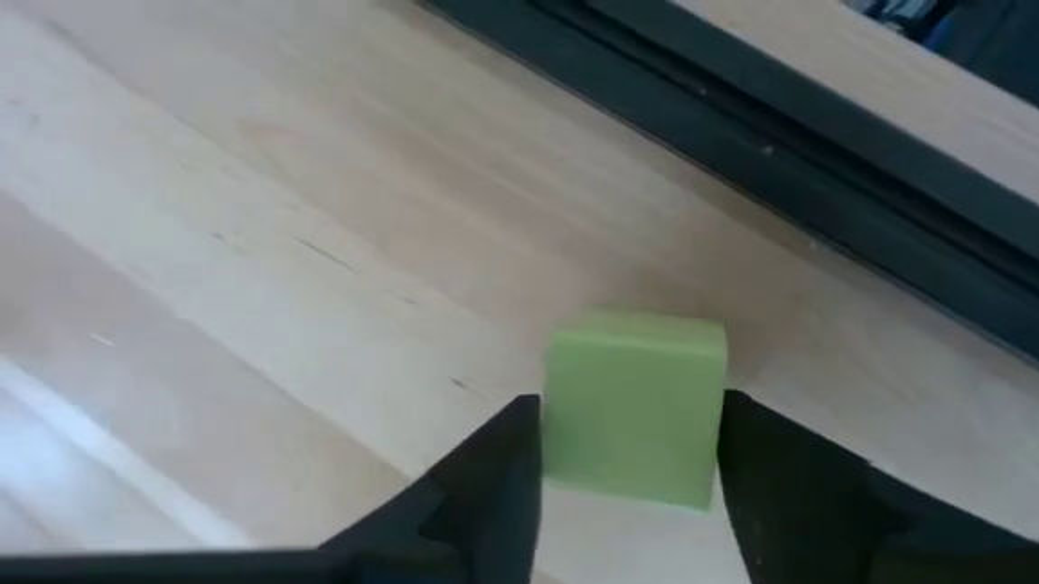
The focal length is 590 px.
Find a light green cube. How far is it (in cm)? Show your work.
Pixel: (636, 364)
Endpoints: (544, 395), (720, 416)
Size in the image = √((720 − 544)² + (416 − 395)²) = 177 px
True size ≈ 3.0 cm
Distance = focal length × true size ÷ size in the image = 590 × 3.0 ÷ 177 = 10.0 cm
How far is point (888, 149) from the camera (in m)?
0.10
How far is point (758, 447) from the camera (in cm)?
8.6
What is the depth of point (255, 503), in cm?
16.4
